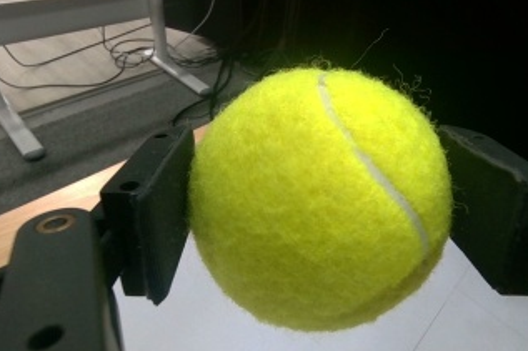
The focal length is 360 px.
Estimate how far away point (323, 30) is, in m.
1.517
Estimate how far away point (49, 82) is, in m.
1.751
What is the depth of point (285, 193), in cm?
7.8
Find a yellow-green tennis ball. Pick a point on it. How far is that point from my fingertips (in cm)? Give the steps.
Where the fingertips would meet: pixel (306, 165), depth ≈ 10.8 cm
Yellow-green tennis ball: pixel (318, 190), depth ≈ 7.7 cm
Forward = object depth - fingertip depth = 7.7 - 10.8 = -3.1 cm
Right of the fingertips ≈ 0.1 cm
Down from the fingertips ≈ 0.7 cm
Straight-line distance = sqrt(forward^2 + right^2 + down^2) = sqrt((-3.1)^2 + 0.1^2 + 0.7^2) = 3.2 cm
